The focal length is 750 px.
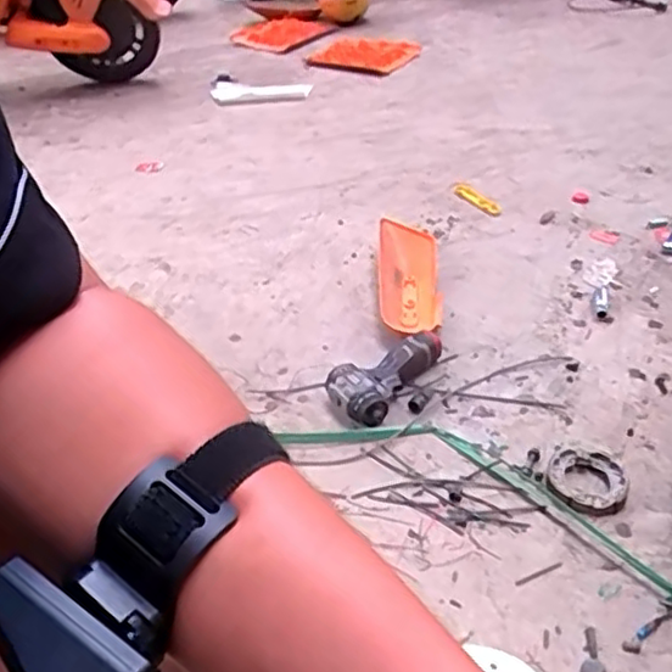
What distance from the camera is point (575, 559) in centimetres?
92.9

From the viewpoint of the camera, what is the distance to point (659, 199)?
1.712 meters

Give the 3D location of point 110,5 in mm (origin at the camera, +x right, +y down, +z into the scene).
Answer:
(-740, -1083, 2481)

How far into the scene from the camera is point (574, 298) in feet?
4.535

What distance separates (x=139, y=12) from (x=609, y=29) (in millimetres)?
1558

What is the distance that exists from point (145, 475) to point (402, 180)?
1.621 meters

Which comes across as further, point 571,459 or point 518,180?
point 518,180

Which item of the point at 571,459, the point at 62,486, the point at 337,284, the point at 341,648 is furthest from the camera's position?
the point at 337,284

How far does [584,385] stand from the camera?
1.197 meters

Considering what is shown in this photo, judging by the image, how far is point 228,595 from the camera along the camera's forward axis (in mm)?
239

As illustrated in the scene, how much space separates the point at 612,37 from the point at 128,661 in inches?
106.81

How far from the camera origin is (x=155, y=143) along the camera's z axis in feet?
7.031

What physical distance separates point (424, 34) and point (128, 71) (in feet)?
3.458

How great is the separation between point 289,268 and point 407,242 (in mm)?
246

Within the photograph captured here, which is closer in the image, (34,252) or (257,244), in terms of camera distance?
(34,252)

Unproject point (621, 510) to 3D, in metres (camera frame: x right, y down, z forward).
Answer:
(0.377, 0.231, 0.979)

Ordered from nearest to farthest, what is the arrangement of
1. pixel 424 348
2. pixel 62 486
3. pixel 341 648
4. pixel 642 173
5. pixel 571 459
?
pixel 341 648, pixel 62 486, pixel 571 459, pixel 424 348, pixel 642 173

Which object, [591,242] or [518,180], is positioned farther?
[518,180]

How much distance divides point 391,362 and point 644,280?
0.565 metres

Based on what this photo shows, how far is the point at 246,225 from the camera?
168.9 cm

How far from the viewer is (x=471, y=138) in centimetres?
208.1

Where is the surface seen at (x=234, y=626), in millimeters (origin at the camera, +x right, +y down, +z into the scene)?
(-32, 92, 236)

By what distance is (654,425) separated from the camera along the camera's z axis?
1.116 m
